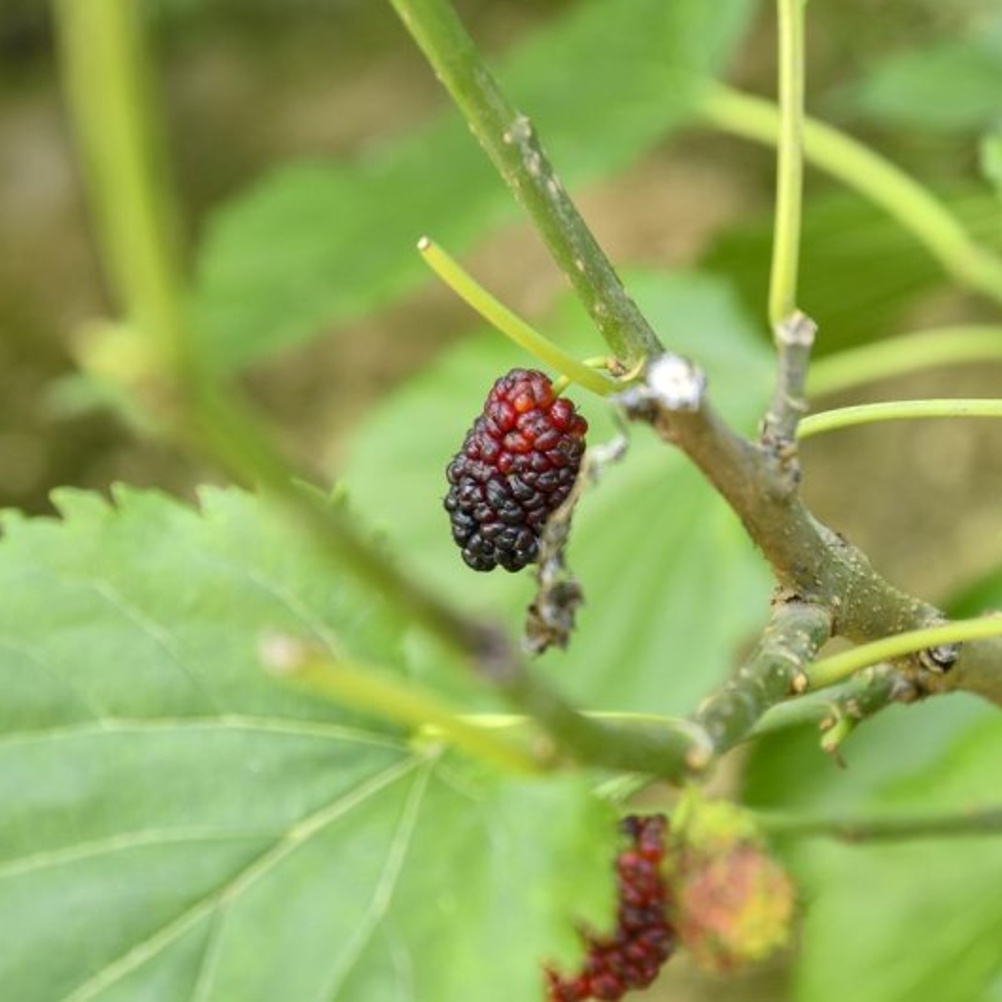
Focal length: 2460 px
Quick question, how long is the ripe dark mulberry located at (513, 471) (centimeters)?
2.1 centimeters.
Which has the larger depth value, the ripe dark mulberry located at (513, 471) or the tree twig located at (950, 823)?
The tree twig.
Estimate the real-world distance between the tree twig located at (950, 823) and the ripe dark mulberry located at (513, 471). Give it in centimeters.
8.9 centimeters.
